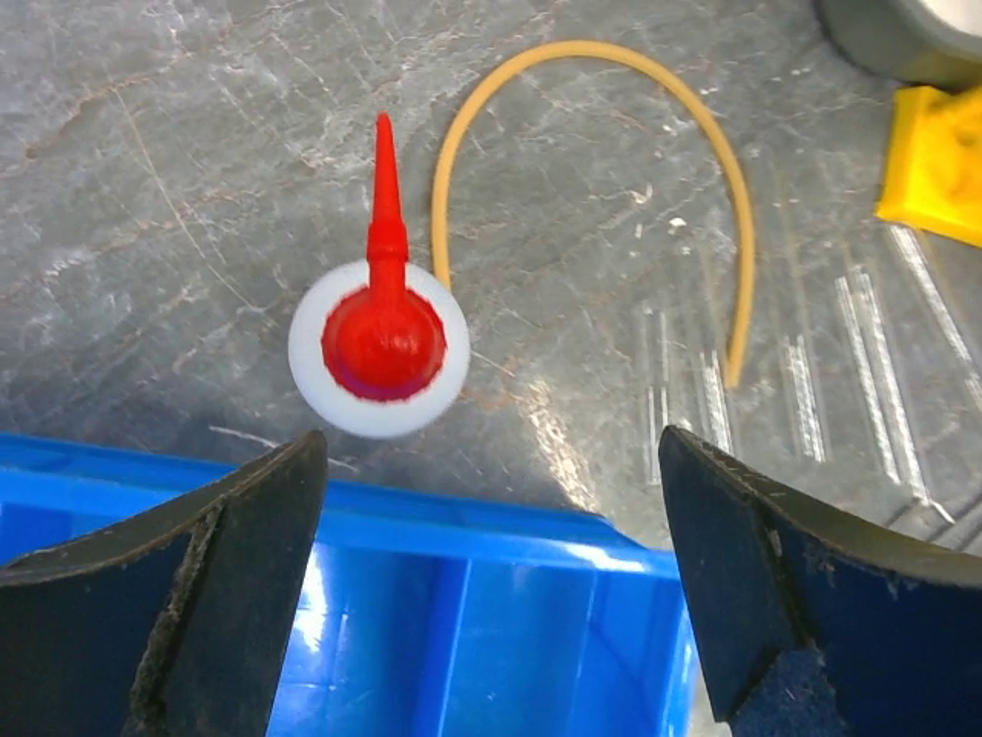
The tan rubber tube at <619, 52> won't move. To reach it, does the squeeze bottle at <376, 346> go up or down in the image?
Up
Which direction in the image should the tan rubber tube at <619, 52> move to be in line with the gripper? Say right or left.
Left
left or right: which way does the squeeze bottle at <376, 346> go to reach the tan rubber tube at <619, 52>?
Right
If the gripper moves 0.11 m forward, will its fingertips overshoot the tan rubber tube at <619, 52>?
No
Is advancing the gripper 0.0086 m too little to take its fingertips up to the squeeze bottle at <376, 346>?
Yes
